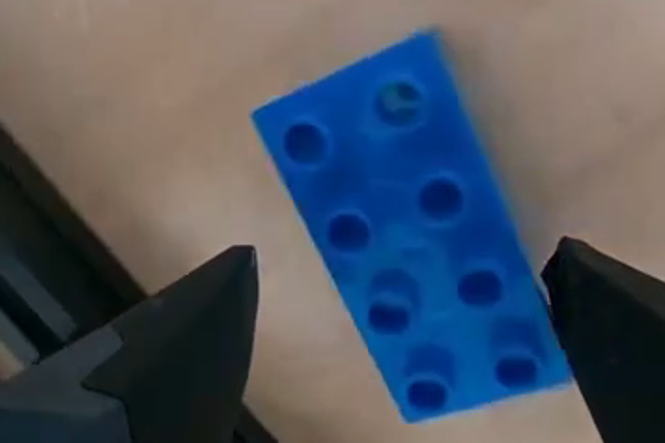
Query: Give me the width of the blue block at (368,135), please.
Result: approx. 1.3 in
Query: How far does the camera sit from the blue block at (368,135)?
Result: approx. 3.9 in
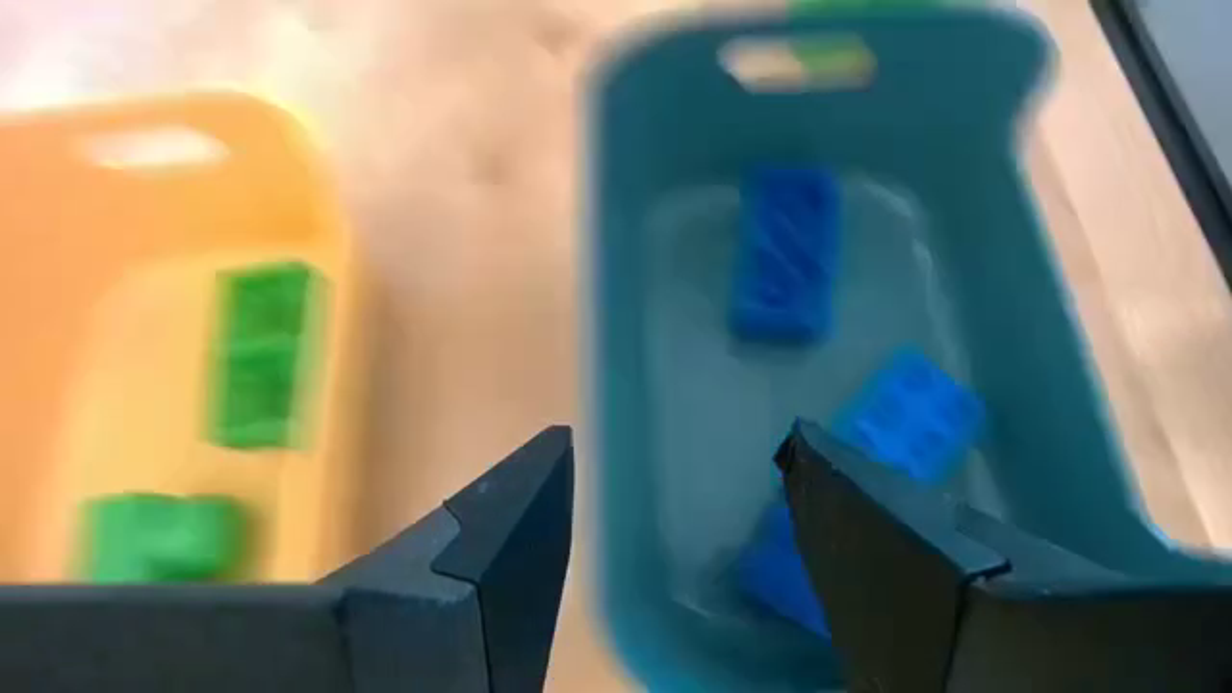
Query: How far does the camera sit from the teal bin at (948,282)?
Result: approx. 9.1 in
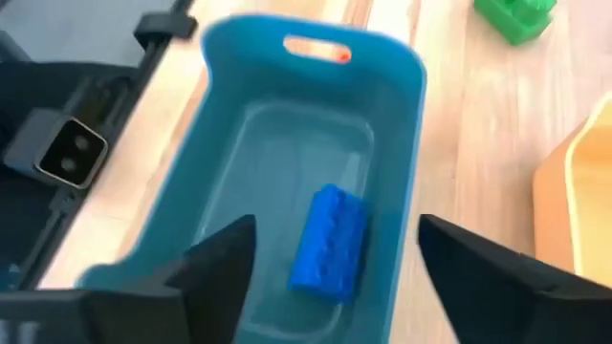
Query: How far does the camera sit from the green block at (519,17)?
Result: approx. 10.4 in
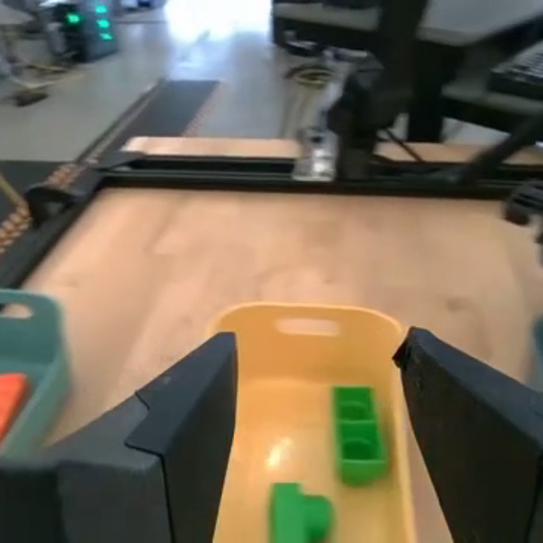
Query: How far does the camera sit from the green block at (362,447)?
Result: approx. 13.4 in
